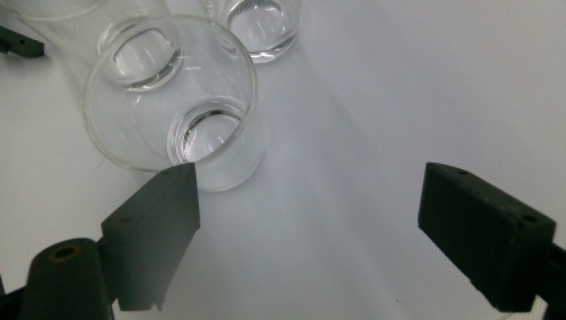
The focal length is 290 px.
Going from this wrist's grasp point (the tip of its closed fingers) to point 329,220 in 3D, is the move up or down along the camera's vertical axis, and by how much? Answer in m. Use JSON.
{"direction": "down", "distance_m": 0.033}

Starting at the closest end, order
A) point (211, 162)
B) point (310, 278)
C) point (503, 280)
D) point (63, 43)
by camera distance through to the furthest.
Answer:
point (503, 280) < point (310, 278) < point (211, 162) < point (63, 43)

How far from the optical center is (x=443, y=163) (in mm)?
193

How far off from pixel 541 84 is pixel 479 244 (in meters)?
0.20

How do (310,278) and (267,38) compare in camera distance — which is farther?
(267,38)

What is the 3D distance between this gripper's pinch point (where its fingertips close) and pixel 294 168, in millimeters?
84

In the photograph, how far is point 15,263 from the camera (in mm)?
189

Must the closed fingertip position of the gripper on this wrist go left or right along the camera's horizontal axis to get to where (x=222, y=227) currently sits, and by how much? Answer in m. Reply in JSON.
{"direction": "left", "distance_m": 0.048}

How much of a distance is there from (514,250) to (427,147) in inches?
5.68

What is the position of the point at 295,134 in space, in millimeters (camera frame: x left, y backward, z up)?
(-9, -203, 18)

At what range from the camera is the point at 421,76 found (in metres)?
0.21

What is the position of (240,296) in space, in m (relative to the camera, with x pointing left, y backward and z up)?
(0.026, -0.178, -0.084)

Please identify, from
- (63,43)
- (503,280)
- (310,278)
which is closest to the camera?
(503,280)

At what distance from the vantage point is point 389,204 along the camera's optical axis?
0.19m

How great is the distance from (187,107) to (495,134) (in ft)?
0.71

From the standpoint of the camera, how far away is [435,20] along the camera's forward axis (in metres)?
0.22

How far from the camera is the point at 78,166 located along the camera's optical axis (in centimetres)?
20.4

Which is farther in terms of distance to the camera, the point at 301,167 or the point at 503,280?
the point at 301,167

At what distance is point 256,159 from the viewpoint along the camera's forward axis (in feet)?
0.65

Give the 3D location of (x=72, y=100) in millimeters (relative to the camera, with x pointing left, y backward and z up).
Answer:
(158, -217, 45)

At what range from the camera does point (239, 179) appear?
0.20 metres

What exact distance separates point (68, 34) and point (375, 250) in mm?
285

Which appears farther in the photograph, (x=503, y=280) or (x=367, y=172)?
(x=367, y=172)

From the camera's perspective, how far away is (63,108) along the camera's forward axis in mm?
216

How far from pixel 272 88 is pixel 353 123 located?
2.47 inches

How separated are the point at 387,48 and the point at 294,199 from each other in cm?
13.2

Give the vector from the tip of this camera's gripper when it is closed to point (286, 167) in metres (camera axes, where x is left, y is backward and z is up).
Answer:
(0.006, -0.085, 0.001)
